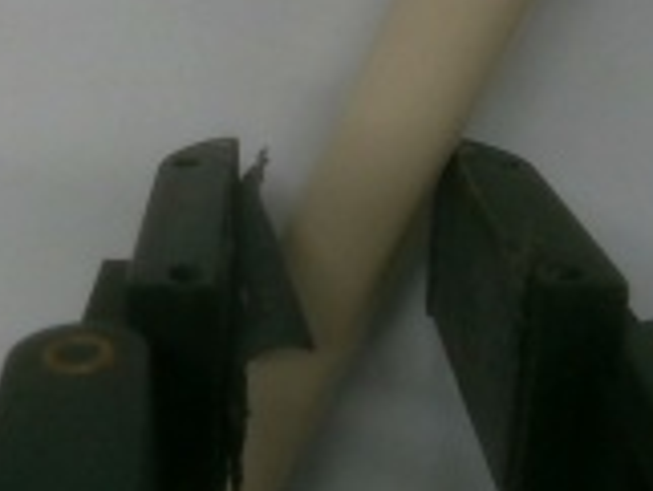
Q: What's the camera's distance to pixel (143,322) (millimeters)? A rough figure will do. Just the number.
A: 74
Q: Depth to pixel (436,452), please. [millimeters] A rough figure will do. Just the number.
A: 127
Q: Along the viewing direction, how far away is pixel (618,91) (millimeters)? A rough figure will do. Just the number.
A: 113
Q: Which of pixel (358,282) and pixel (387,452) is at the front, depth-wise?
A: pixel (358,282)
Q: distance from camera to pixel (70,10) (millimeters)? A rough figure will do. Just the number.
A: 119
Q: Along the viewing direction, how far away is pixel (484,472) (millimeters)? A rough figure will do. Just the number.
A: 126
